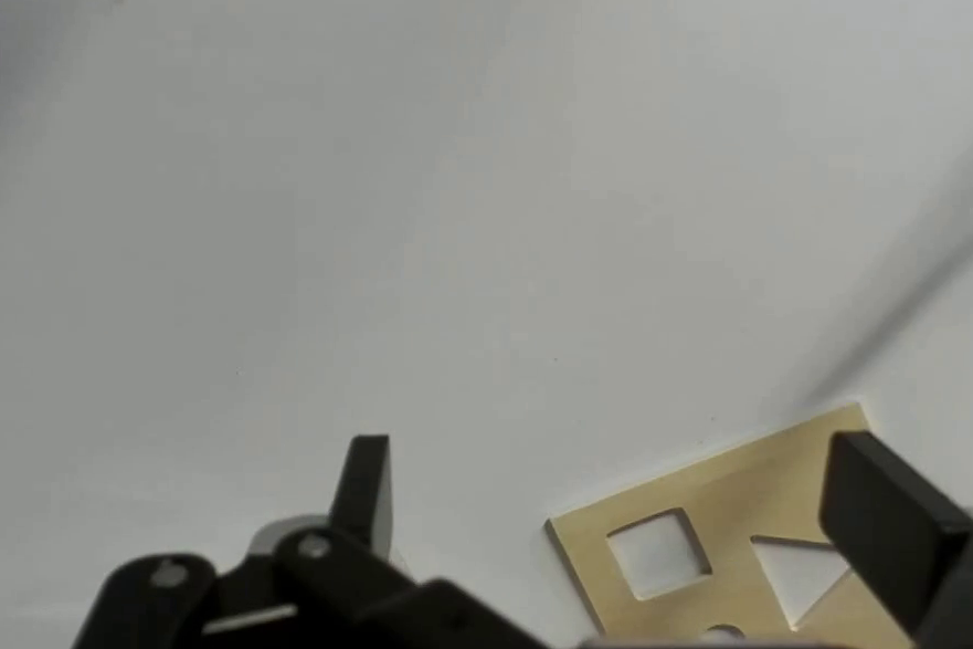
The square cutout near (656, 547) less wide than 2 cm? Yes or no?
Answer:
no
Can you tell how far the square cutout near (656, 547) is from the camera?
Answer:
34.5 cm
